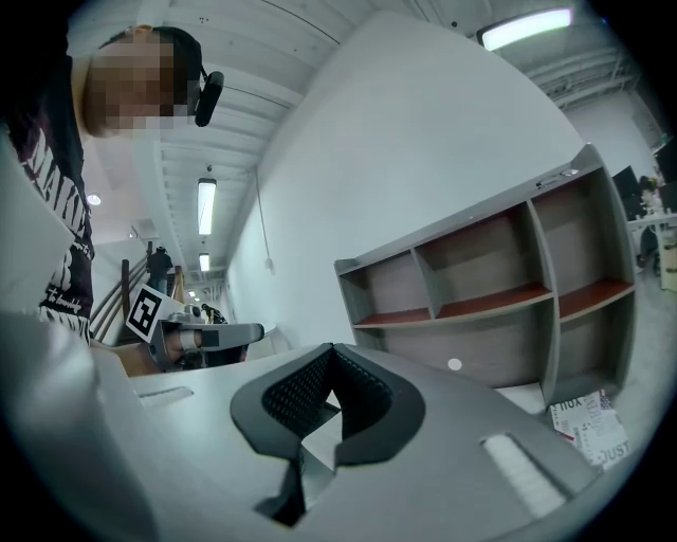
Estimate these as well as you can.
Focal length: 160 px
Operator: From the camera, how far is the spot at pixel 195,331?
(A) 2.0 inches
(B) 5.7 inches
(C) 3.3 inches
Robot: B
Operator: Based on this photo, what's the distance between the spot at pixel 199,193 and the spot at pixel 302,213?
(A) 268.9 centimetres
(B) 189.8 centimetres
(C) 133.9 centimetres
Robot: C
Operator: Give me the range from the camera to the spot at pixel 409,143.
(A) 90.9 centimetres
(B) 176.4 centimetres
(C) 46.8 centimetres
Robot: C
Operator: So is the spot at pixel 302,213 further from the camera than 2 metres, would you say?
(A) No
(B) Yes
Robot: A
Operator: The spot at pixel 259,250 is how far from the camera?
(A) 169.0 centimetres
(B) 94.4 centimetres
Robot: A
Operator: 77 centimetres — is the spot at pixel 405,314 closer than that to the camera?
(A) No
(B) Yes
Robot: B
